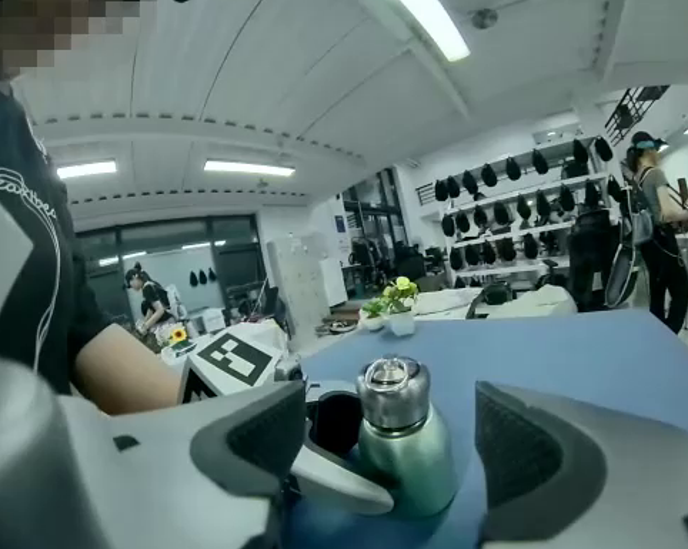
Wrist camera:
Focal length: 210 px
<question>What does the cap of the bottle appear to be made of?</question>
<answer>The cap appears to be made of shiny metal.</answer>
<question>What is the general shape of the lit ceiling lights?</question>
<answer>Long and rectangular</answer>
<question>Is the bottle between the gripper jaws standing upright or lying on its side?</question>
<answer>The bottle is standing upright.</answer>
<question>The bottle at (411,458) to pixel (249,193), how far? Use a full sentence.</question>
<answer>The bottle at (411,458) and pixel (249,193) sit about 16 feet from each other.</answer>
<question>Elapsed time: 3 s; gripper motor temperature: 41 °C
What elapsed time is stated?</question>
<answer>The stated elapsed time is 3 s.</answer>
